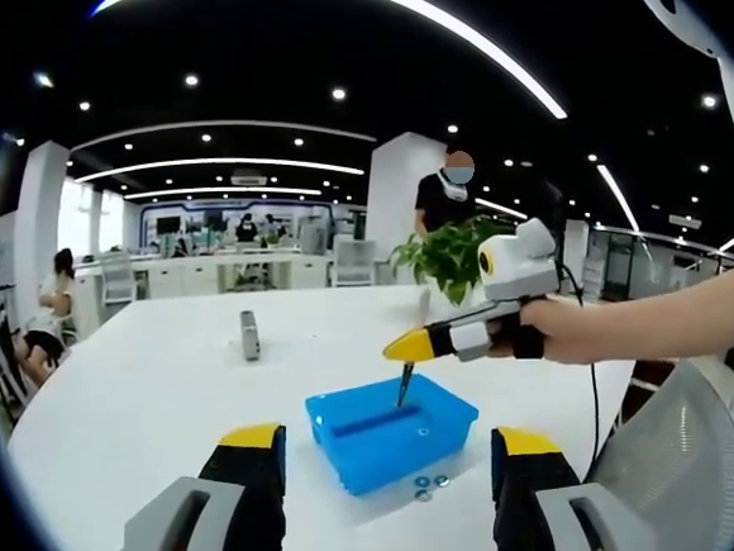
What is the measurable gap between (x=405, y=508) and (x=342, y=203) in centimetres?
550.3

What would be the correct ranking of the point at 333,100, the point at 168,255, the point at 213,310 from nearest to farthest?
the point at 213,310 < the point at 333,100 < the point at 168,255

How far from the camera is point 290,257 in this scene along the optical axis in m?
2.768

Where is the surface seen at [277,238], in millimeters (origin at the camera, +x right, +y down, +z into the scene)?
(-1775, -747, 5081)

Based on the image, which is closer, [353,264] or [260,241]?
[353,264]

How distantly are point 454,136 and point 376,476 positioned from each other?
12.807ft

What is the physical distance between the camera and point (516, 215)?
14.611 feet

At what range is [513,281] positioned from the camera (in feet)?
0.690

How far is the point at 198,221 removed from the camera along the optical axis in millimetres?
4864

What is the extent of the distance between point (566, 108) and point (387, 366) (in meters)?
2.688

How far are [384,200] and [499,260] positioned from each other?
3547mm

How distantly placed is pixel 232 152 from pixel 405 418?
5.091m

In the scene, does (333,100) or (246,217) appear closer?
(333,100)

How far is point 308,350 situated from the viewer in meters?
0.540

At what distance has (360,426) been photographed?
29.6 cm

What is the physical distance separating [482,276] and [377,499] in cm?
25.7

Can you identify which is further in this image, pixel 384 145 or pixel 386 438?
pixel 384 145

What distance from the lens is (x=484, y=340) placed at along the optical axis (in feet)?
0.678

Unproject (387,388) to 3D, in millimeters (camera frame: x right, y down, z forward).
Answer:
(26, 146, 323)

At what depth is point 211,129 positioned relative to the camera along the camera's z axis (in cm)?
313.4

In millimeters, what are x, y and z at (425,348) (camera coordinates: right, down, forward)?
(52, 65, 227)

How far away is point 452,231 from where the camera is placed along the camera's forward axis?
796 millimetres

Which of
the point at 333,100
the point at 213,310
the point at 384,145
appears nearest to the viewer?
the point at 213,310
